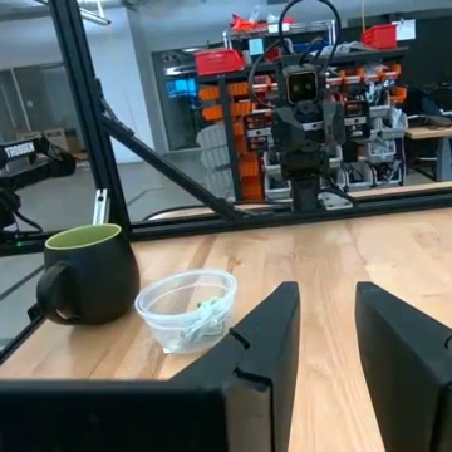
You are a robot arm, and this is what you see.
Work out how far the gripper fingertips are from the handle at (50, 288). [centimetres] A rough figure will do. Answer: 40
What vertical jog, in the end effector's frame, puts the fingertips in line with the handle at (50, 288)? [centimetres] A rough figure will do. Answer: 15 down
